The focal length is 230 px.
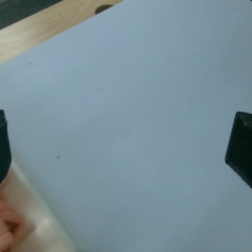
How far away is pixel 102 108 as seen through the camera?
0.310m

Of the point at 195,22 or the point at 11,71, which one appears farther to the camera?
the point at 195,22

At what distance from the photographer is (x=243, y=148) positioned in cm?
8.7

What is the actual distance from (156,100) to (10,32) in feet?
0.892

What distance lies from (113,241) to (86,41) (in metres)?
0.293

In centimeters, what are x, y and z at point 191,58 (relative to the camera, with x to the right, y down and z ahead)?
(10.1, -10.5, 37.2)

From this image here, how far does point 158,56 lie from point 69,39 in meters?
0.146

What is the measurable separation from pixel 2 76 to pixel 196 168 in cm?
29.2

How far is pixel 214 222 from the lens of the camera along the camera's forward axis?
0.258m

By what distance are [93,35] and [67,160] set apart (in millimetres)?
221

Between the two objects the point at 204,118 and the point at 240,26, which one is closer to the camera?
the point at 204,118

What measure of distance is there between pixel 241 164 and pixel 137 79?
0.267 meters

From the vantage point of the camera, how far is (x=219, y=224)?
25.7 cm

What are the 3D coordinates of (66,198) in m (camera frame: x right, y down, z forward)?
(-0.066, 0.080, 0.250)

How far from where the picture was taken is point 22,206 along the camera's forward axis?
0.754ft

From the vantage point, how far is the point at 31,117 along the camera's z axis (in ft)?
0.959

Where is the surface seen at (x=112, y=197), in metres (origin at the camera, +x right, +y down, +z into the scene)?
(-0.016, 0.079, 0.257)

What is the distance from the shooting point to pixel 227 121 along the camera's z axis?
322 millimetres

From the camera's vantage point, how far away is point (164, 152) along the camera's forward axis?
29.0 cm

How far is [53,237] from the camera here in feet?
0.730

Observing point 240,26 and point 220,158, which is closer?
point 220,158
